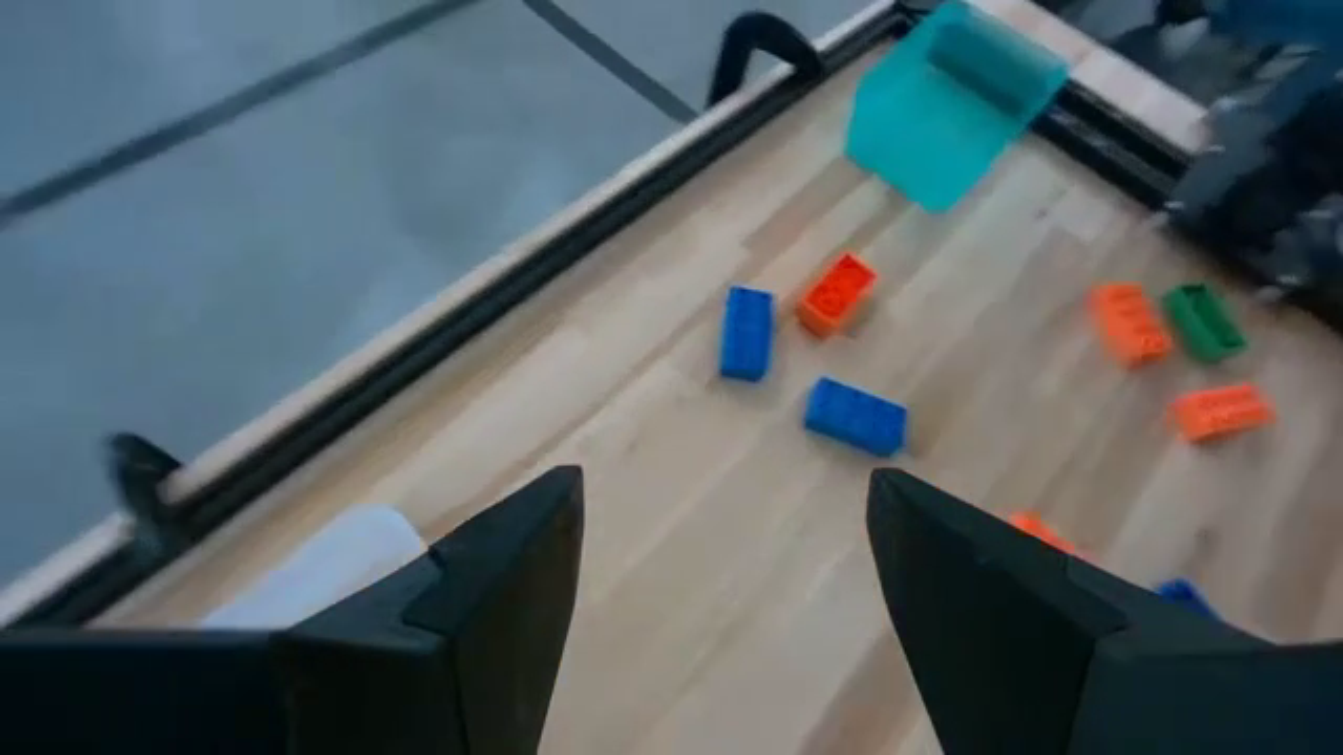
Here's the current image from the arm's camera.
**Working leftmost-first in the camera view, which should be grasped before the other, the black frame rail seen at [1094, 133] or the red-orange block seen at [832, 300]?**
the red-orange block

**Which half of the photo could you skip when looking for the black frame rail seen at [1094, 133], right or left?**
left

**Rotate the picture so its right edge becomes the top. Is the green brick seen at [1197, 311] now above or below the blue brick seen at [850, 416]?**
above

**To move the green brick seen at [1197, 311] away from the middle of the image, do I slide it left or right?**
right

